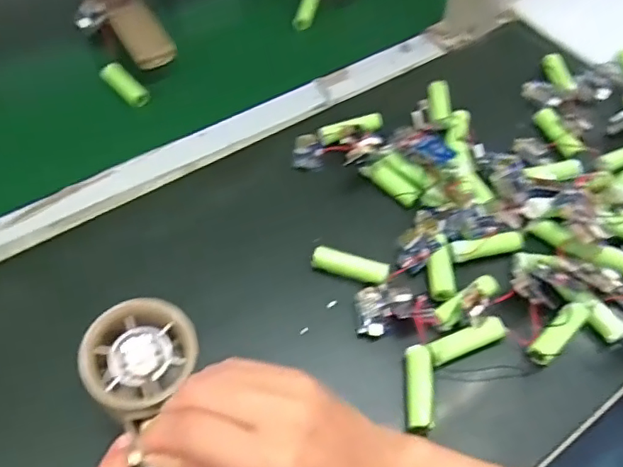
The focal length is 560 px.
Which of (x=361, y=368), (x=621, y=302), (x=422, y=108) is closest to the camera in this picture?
(x=361, y=368)

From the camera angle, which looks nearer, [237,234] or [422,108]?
[237,234]

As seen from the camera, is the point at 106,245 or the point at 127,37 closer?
the point at 106,245

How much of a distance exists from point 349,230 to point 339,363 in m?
0.102

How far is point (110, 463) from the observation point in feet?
0.807

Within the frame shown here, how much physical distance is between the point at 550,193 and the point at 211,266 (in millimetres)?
248

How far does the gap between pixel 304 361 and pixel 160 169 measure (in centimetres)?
18.7

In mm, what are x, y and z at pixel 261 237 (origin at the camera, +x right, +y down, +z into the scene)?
(-36, 3, 401)

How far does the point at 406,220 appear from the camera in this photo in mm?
421

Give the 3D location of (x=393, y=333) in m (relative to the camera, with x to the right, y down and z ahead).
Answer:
(0.052, 0.064, 0.358)

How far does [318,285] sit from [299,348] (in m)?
0.047

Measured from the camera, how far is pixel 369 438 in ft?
0.880

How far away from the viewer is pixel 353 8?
666mm

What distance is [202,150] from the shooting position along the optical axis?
0.438m

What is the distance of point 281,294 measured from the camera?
1.244ft

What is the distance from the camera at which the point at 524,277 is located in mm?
370

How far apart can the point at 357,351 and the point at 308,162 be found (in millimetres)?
159

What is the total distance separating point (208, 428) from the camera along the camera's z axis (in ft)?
0.768

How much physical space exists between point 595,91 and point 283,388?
1.410 ft

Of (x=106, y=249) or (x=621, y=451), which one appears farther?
(x=621, y=451)

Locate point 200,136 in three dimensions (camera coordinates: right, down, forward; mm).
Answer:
(-91, -79, 454)

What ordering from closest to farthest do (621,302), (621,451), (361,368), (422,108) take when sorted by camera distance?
1. (361,368)
2. (621,302)
3. (422,108)
4. (621,451)

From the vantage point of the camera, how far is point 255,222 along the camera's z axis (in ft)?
1.333
